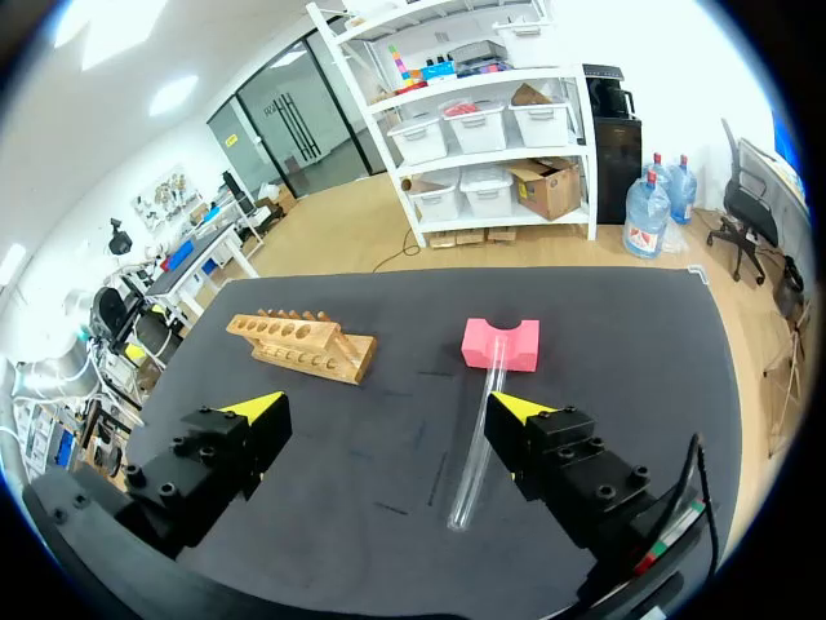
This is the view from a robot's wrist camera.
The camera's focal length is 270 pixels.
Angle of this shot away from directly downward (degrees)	46
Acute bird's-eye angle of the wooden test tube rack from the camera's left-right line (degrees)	14
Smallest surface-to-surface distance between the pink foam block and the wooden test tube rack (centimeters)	12
